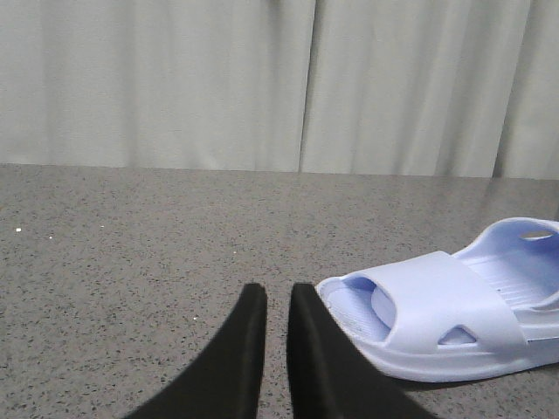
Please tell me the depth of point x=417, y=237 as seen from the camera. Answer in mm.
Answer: Approx. 506 millimeters
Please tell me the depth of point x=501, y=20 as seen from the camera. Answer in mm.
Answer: Approx. 698 millimeters
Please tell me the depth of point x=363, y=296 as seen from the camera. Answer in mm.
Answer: Approx. 341 millimeters
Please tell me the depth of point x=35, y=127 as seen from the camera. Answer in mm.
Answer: Approx. 545 millimeters
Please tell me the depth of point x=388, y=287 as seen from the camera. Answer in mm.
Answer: Approx. 306 millimeters
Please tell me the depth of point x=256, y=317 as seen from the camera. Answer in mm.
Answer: Approx. 92 millimeters
